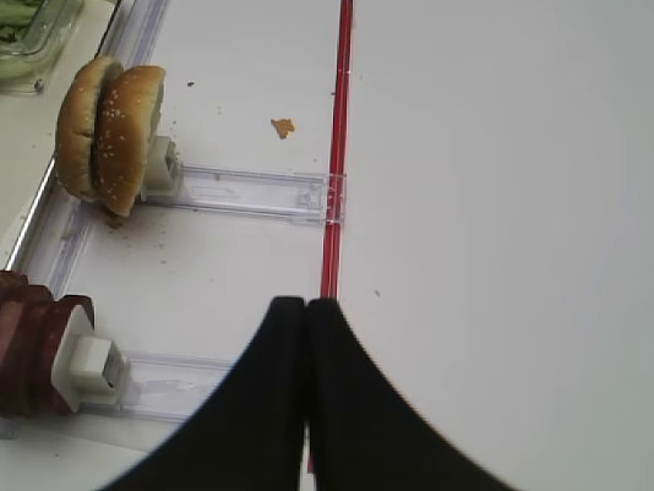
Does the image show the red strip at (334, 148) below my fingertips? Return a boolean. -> False
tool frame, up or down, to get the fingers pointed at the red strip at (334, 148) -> Down
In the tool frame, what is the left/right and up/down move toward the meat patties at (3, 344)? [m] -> Left: 0.139 metres, down: 0.099 metres
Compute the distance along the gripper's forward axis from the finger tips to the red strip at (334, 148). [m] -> 0.316 metres
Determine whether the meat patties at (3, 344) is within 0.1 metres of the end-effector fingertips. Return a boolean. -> False
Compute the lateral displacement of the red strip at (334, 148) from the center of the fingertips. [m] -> Right: 0.022 metres
